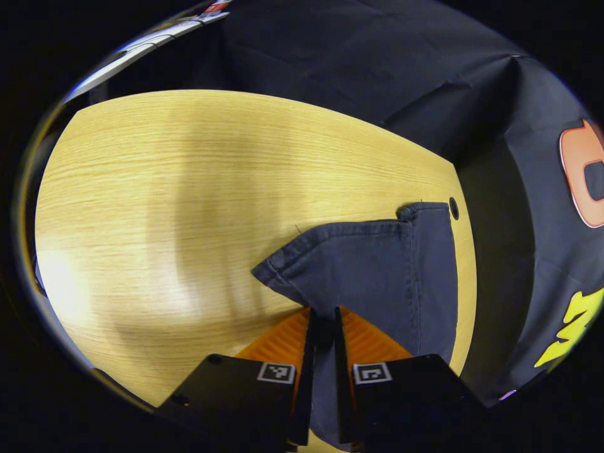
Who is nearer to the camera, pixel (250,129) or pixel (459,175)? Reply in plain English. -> Pixel (250,129) sits closer.
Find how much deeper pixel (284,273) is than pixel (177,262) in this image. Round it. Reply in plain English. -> 3 cm farther.
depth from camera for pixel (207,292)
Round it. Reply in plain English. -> It's 14 cm away.
